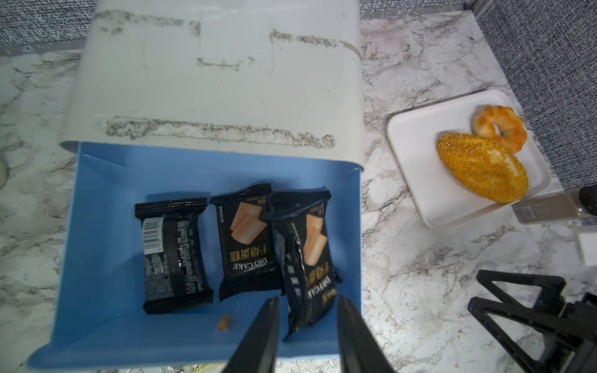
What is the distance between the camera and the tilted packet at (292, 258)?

14.7cm.

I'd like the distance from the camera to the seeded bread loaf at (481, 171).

35.1cm.

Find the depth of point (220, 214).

17.5cm.

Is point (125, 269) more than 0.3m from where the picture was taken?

Nope.

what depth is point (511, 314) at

19.8cm.

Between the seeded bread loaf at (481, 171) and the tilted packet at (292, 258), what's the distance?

37.6cm.

